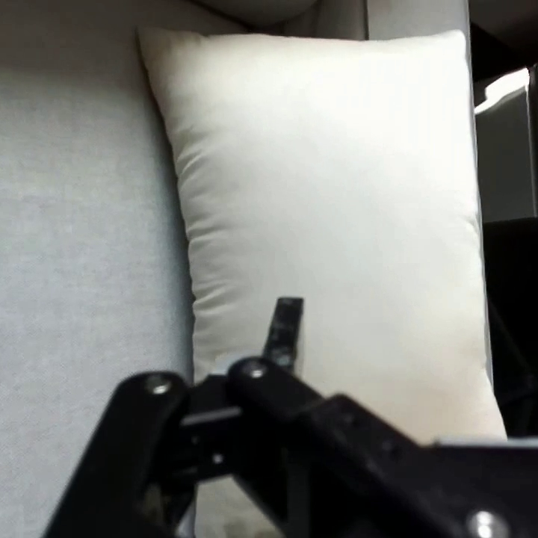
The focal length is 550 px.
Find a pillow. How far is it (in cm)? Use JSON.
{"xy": [320, 128], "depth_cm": 40.8}
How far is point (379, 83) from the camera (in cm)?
43.4
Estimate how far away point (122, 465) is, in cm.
8.7
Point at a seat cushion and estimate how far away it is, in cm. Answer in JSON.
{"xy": [24, 297], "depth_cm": 38.1}
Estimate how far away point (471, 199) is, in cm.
43.8
